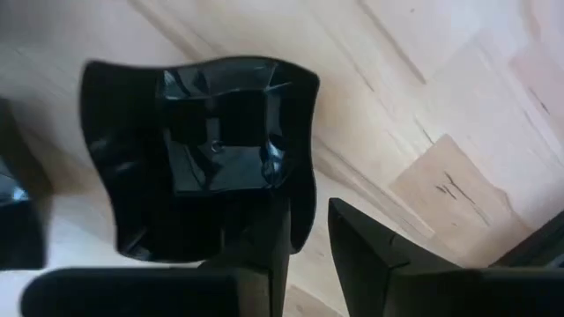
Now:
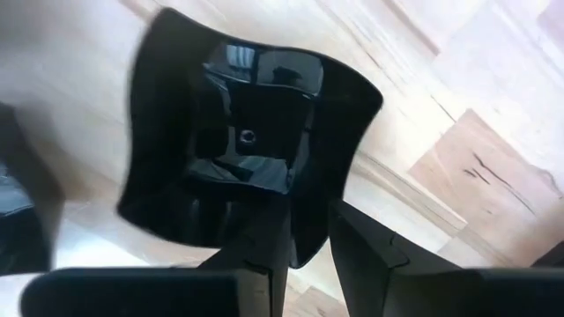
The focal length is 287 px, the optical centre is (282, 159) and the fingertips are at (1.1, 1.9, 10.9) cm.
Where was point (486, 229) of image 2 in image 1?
[450, 238]
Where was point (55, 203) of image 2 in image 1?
[45, 197]
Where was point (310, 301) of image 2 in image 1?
[290, 299]
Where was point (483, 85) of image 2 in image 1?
[460, 115]
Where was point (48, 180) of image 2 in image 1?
[39, 174]
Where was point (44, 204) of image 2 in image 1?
[37, 199]
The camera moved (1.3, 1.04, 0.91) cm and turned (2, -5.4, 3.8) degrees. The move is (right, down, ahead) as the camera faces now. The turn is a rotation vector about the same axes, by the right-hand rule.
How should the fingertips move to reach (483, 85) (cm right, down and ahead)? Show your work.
Same point in image 1: (460, 115)
Lens distortion: small
Corrected for the turn = (460, 115) rotated by (-2, 5.4, -3.8) degrees = (495, 109)
Parallax in y = 109 - 85 = 24 px
Pixels from centre = 109 - 159 = -50 px
Depth = (focal length * move down - pixels from centre * move ahead) / parallax = (287 * 1.04 - (-50) * 0.91) / 24 = (298.48 - (-45.5)) / 24 = 343.98 / 24 = 14.3 cm
Right of the camera = (x - centre x) * depth / focal length = (483 - 282) * 14.3 / 287 = 10.0 cm
Down from the camera = (y - centre y) * depth / focal length = (85 - 159) * 14.3 / 287 = -3.7 cm
Offset = (right, down, depth) - fingertips = (10.0, -3.7, 14.3) - (1.1, 1.9, 10.9) = (8.9, -5.6, 3.4) cm
Between the fingers? no
